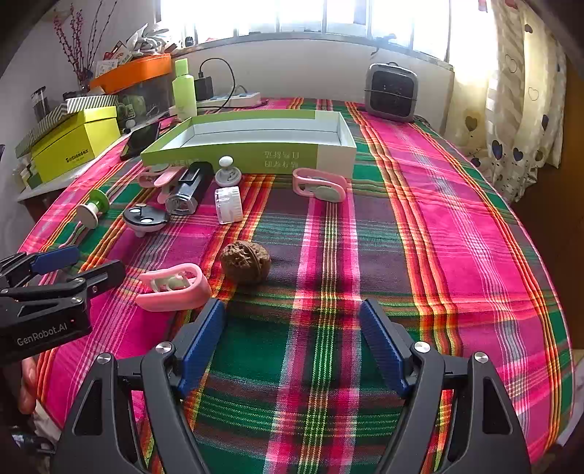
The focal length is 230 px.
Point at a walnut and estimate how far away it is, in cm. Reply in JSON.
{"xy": [245, 261], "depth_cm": 12.1}
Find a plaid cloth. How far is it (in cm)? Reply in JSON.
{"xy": [420, 226], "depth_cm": 16.9}
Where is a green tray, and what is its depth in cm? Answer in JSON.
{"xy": [256, 160], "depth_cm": 21.1}
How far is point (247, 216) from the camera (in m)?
0.178
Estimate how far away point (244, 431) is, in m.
0.076
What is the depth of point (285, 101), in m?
0.505
